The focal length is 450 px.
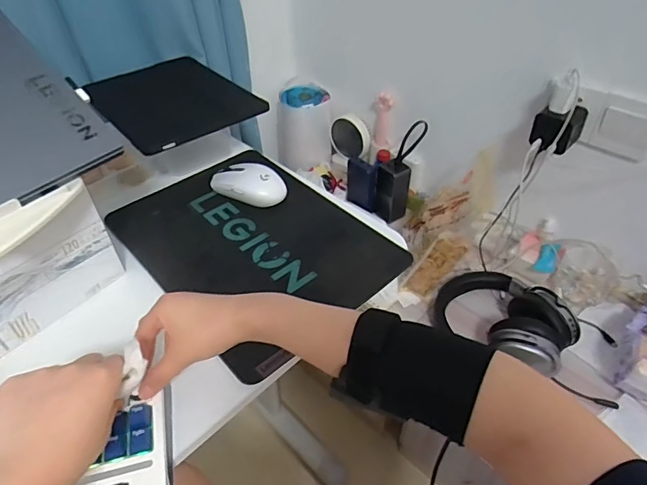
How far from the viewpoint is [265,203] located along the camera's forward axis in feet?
2.023

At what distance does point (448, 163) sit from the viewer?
1049 mm

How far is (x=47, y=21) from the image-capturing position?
0.658m

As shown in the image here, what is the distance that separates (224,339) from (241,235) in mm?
244

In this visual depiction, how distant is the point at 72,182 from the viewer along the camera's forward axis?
41.9cm

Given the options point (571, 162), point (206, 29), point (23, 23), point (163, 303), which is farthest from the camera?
point (571, 162)

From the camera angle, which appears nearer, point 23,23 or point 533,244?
point 23,23

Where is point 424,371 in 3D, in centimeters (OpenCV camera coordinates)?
(6.8, 8.7, 30.4)

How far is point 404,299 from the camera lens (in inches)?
32.83

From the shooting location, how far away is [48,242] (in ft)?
1.501

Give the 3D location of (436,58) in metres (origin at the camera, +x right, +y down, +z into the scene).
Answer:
(0.239, -0.389, 0.957)

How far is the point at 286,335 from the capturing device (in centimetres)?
34.6

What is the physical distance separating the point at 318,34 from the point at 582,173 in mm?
656

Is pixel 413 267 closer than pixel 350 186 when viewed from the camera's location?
Yes

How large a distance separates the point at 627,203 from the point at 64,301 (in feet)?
3.098

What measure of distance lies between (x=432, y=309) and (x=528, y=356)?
18.1 cm

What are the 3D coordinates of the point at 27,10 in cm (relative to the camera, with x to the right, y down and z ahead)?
(-41.2, -32.3, 62.9)

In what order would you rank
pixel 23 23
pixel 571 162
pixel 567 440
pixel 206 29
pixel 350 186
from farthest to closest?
1. pixel 350 186
2. pixel 571 162
3. pixel 206 29
4. pixel 23 23
5. pixel 567 440

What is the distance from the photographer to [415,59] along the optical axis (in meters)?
0.993

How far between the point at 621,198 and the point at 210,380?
0.815 m

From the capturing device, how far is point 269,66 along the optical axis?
114.8 centimetres

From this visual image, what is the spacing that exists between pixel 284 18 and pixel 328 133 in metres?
0.289

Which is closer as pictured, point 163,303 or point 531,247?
point 163,303
